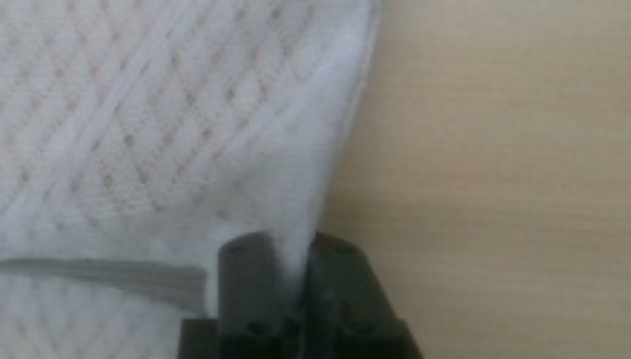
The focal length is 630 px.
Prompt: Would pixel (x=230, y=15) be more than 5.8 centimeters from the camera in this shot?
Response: yes

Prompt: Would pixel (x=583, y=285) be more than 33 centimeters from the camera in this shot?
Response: no

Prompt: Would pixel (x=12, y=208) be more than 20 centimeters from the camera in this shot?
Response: no

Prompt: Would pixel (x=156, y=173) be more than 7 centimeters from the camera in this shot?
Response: yes

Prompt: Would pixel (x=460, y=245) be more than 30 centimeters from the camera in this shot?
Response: no

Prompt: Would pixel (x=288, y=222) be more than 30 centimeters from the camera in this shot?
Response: no

